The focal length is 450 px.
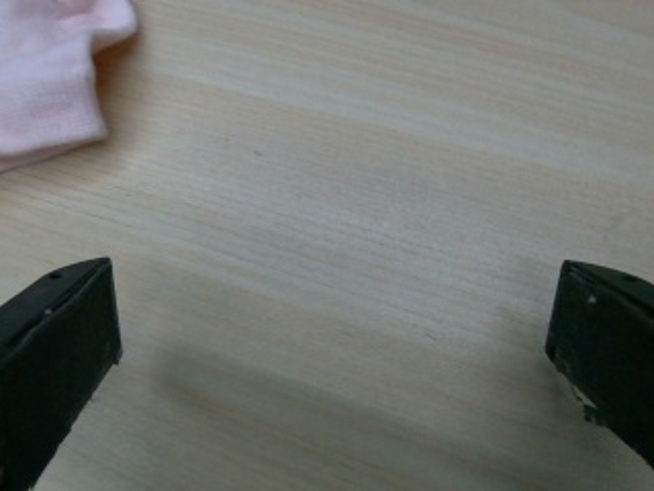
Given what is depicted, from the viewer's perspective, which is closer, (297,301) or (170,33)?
(297,301)

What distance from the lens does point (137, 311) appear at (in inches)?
4.33

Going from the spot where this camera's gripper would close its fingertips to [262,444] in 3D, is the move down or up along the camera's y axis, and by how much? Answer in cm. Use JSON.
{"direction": "down", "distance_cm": 3.9}

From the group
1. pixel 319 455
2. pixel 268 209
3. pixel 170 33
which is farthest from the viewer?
pixel 170 33

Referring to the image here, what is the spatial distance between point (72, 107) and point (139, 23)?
0.133ft

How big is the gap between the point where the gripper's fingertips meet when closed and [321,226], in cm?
1.3

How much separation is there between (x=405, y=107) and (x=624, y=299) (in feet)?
0.265

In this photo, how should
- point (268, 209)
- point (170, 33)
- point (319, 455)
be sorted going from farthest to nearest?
point (170, 33), point (268, 209), point (319, 455)

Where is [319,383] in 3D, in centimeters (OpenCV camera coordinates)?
(-0.2, 3.2, 10.4)

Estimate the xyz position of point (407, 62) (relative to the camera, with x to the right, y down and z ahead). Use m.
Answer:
(0.024, -0.056, 0.138)

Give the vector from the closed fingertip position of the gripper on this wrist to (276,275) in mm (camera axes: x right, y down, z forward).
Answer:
(-13, 1, 0)

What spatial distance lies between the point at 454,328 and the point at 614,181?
6.0cm

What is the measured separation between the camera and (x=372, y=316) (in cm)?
10.9

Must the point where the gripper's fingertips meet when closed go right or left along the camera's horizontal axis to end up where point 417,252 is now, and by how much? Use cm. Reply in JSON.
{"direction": "right", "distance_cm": 2.3}

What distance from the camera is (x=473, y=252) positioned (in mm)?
117

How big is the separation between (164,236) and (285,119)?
0.049 meters

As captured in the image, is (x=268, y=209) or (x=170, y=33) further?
(x=170, y=33)

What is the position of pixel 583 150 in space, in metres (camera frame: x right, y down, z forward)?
(0.070, -0.026, 0.127)

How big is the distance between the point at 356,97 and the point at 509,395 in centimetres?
9.0

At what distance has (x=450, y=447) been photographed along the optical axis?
99mm

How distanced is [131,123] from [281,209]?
2.18 inches

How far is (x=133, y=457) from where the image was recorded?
0.322 feet

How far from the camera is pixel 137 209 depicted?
120 mm

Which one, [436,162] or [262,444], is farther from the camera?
[436,162]

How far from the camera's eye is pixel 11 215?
0.120 m

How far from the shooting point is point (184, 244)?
0.116 metres

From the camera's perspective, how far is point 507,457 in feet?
0.325
